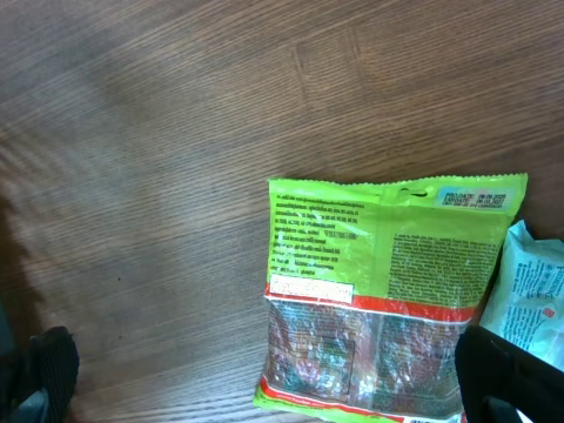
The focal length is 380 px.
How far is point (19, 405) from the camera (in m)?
0.08
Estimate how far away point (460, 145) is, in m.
0.23
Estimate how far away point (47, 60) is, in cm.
26.5
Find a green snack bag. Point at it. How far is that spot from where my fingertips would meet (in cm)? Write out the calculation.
Where the fingertips would meet: pixel (265, 347), depth ≈ 9.5 cm
Green snack bag: pixel (383, 248), depth ≈ 22.0 cm
Ahead = object depth − fingertip depth = 22.0 − 9.5 = 12.5 cm
Right of the fingertips ≈ 6.7 cm
Down from the fingertips ≈ -1.3 cm
Total distance = √(ahead² + right² + down²) = √(12.5² + 6.7² + (-1.3)²) = 14.2 cm
